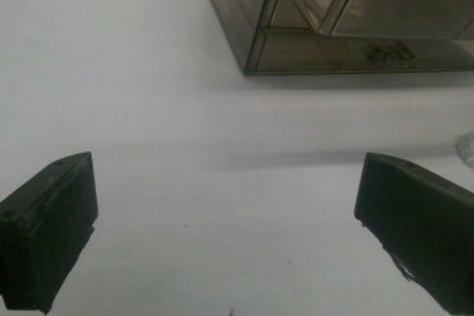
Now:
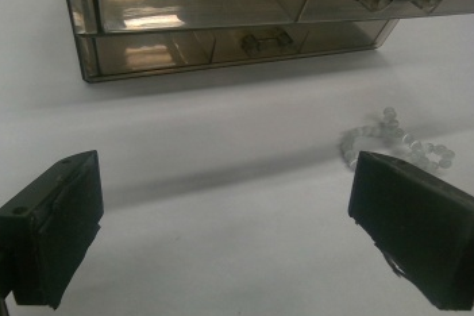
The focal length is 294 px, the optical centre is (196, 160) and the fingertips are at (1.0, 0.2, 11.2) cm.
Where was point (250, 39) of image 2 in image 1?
[377, 52]
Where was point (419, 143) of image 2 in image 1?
out of view
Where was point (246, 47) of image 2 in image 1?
[374, 59]
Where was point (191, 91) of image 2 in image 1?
[323, 90]
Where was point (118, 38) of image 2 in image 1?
[281, 41]
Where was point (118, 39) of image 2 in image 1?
[280, 42]
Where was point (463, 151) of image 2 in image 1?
out of view
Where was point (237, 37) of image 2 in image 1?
[365, 49]
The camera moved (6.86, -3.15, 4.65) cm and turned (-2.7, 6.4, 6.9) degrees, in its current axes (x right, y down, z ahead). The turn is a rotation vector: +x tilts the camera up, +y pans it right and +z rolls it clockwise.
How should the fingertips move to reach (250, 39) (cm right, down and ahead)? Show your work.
In image 1: (377, 52)
Lens distortion: small
Without the rotation = (377, 52) rotated by (2.7, -6.4, -6.9) degrees = (323, 24)
Parallax in x = 323 - 250 = 73 px
Pixels from centre = 323 - 196 = 127 px
Depth = (focal length × move right - pixels from centre × move ahead) / parallax = (294 × 6.86 - 127 × 4.65) / 73 = (2016.84 - 590.55) / 73 = 1426.29 / 73 = 19.5 cm
Right of the camera = (x - centre x) × depth / focal length = (250 - 196) × 19.5 / 294 = 3.6 cm
Down from the camera = (y - centre y) × depth / focal length = (39 - 160) × 19.5 / 294 = -8.0 cm
From the fingertips = (right, down, depth) - fingertips = (3.6, -8.0, 19.5) - (1.0, 0.2, 11.2) = (2.6, -8.2, 8.3) cm
Between the fingers? no
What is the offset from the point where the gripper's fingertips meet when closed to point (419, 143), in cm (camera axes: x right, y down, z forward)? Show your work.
In image 1: out of view, so can't triangulate
Depth by eye ≈ 16.8 cm
Right of the camera ≈ 12.9 cm
Down from the camera ≈ -1.0 cm
From the fingertips = (right, down, depth) - fingertips = (12.9, -1.0, 16.8) - (1.0, 0.2, 11.2) = (11.9, -1.2, 5.6) cm
Between the fingers? no
